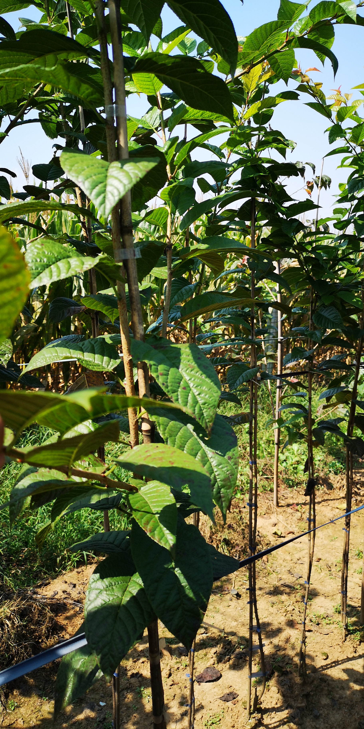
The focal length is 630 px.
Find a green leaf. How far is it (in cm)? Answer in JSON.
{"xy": [176, 579], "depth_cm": 92.8}
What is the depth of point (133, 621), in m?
0.930
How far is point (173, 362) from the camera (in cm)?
89.2
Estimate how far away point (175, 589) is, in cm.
92.5
